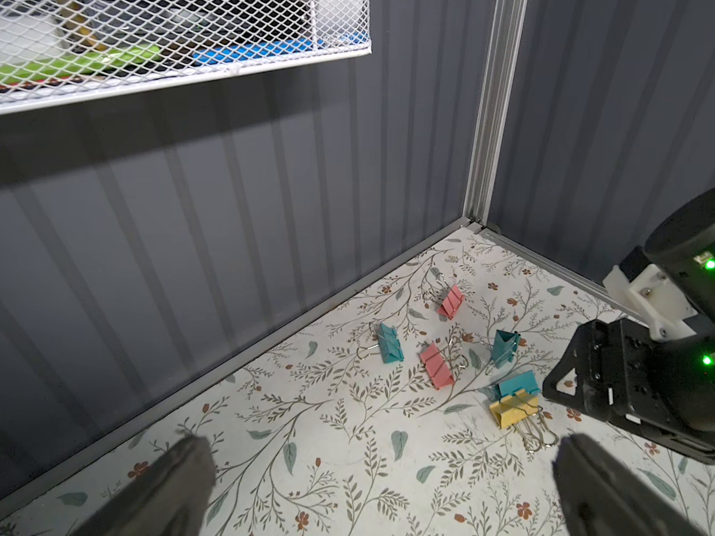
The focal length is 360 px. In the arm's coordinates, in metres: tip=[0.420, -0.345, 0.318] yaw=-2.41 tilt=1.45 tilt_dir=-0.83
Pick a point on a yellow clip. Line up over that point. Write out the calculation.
Yellow clip: pixel (513, 409)
Going straight down, the gripper lands: below the image
Gap right in the image: about 0.136 m
Gap up in the image: about 0.192 m
Image right, in the arm's axes = (cos(yaw), sin(yaw)) = (cos(-2.41), sin(-2.41)) = (-0.744, -0.668)
Image up, in the arm's axes = (-sin(yaw), cos(yaw)) = (0.668, -0.744)
Move = gap right * image right + gap up * image up = 0.136 * (-0.744, -0.668) + 0.192 * (0.668, -0.744) = (0.027, -0.234) m
New position = tip + move = (0.420, -0.345) + (0.027, -0.234) = (0.447, -0.579) m
Distance to move = sqrt(0.027^2 + (-0.234)^2) = 0.236 m
Lined up before moving (within 0.02 m)? 0.236 >= 0.02, so no
